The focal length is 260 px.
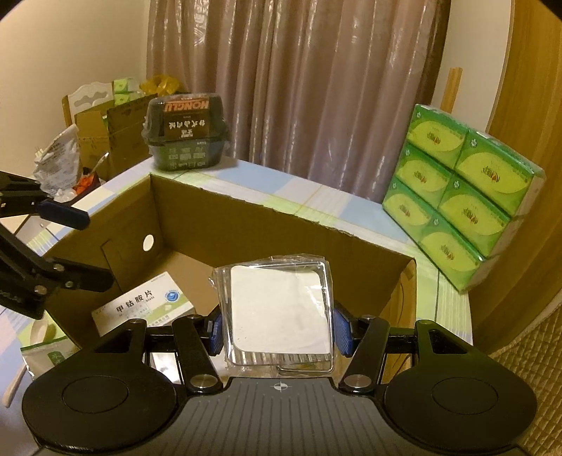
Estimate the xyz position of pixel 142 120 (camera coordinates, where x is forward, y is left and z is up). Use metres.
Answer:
(1.106, 0.692, 0.614)

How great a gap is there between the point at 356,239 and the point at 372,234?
236 mm

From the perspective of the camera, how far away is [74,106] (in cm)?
95.6

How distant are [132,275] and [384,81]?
1.29 m

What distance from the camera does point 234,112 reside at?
1378mm

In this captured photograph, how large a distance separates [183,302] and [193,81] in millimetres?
1588

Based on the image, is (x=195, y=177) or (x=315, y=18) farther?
(x=315, y=18)

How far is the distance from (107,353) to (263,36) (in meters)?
1.54

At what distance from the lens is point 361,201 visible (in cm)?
54.0

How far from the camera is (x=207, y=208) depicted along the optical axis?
0.987 ft

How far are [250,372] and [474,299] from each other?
0.78 m

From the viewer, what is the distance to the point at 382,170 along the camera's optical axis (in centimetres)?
128.9

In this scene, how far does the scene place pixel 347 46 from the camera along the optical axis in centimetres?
100.6

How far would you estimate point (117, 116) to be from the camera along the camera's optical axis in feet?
3.05

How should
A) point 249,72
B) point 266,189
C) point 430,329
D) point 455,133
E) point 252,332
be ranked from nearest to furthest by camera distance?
point 430,329 → point 252,332 → point 455,133 → point 266,189 → point 249,72

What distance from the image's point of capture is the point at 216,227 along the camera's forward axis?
1.028 ft

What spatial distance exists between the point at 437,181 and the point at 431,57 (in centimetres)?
98.0

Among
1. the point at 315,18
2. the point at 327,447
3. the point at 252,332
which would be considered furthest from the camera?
the point at 315,18

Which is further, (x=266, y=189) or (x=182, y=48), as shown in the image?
(x=182, y=48)

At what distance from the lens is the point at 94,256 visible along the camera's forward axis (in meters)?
0.25

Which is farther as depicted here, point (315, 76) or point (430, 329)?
point (315, 76)

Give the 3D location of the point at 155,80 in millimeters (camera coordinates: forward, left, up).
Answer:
(1320, 786, 1033)

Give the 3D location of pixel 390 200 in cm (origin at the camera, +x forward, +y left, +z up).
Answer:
(51.1, -23.4, 8.5)
